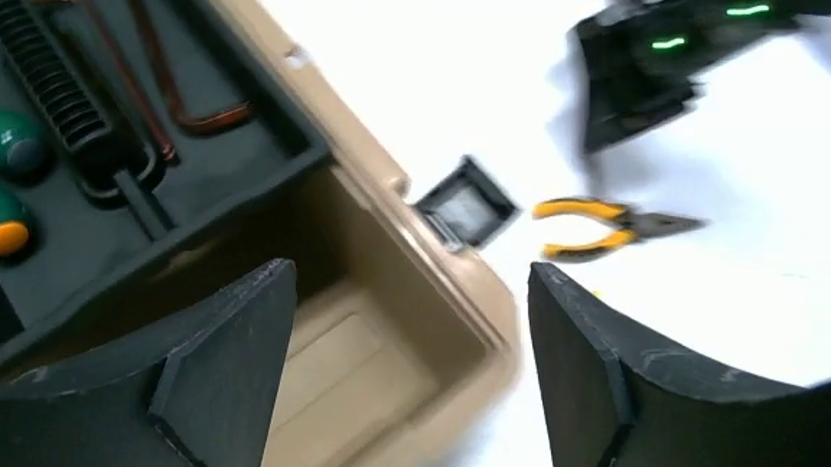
If the pliers at [636, 225] were picked up and set down at the toolbox at [211, 160], it would have traveled across the image to the left.
As viewed by the camera, the gripper fingers sit, relative to the green screwdriver at [2, 212], on the right.
toward the green screwdriver at [2, 212], the camera-relative depth direction for the pliers at [636, 225]: closer
